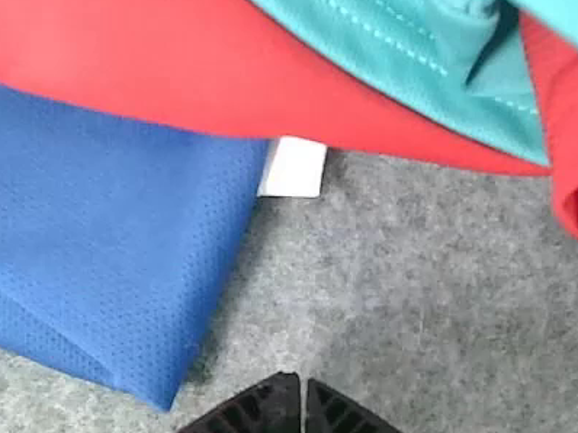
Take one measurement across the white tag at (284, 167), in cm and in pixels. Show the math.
Real size ≈ 1.2 cm
Edge pixels: (264, 164), (321, 173)
Size in the image = sqrt((321 - 264)^2 + (173 - 164)^2) = 58 px
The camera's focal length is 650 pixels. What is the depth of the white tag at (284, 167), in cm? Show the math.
Depth = focal length * real size / size in the image = 650 * 1.2 / 58 = 13.4 cm
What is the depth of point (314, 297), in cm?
14.1
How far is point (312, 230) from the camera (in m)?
0.142
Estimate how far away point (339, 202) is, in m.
0.141
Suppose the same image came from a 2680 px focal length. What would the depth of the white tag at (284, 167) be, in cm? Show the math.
Depth = focal length * real size / size in the image = 2680 * 1.2 / 58 = 55.4 cm
